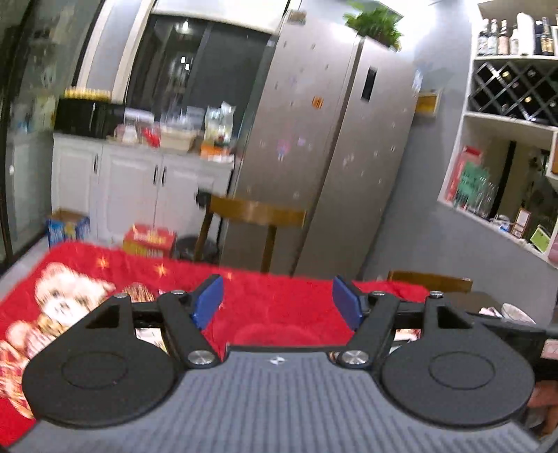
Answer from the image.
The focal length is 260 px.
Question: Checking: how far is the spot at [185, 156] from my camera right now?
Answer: Depth: 1.567 meters.

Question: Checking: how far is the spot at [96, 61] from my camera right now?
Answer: Depth: 1.451 meters.

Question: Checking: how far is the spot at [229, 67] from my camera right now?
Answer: Depth: 1.820 meters.

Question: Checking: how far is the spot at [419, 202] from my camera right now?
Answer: Depth: 1.378 meters.

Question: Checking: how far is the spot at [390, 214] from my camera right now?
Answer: Depth: 1.602 meters.

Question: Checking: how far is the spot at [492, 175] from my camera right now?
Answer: Depth: 1.071 meters.

